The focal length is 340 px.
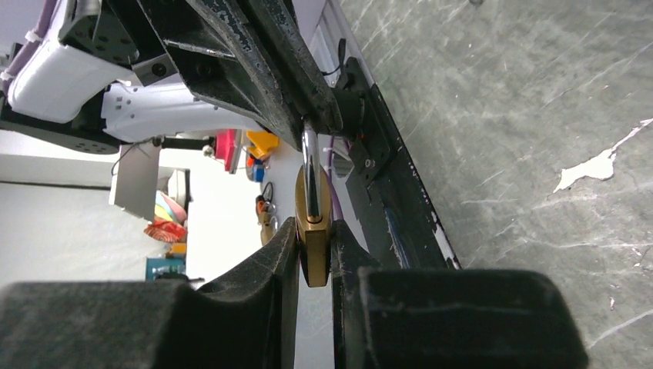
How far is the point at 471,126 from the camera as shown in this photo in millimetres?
287

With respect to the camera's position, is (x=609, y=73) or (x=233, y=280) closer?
(x=233, y=280)

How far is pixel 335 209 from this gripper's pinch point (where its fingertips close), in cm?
35.4

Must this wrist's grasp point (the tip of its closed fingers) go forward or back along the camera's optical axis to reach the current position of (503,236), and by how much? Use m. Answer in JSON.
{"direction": "forward", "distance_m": 0.101}

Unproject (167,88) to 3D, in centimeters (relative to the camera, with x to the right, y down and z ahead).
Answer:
(-20.0, -11.4, 40.2)

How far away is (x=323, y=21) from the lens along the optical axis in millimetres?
629

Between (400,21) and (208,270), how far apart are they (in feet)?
7.904

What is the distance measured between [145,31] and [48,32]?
0.228 metres

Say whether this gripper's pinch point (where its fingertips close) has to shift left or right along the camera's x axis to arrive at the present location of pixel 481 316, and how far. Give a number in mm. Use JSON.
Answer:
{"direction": "right", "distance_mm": 20}

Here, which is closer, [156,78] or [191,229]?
[156,78]

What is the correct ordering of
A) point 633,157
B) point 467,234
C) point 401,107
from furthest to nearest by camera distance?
point 401,107 → point 467,234 → point 633,157

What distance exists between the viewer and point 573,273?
0.204m

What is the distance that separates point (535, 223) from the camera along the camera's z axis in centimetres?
22.9

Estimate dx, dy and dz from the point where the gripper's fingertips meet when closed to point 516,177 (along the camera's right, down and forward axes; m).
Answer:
(0.141, -0.022, 0.095)

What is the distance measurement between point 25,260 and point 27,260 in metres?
0.011

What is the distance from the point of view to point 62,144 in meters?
0.397

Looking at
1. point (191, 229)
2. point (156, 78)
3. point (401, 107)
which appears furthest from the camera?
point (191, 229)

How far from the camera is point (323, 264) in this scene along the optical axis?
12.1cm

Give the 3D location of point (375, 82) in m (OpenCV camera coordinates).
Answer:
(0.057, -0.133, 0.443)

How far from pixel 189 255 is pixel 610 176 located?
2729 mm

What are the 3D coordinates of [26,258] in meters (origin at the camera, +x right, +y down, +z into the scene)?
(-2.263, 0.561, 2.445)

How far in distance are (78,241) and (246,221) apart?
1.422m

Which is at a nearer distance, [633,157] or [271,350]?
[271,350]

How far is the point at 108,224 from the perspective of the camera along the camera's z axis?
2786mm

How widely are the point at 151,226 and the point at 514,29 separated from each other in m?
2.957

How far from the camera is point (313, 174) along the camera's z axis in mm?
109

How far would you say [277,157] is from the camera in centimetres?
85.4
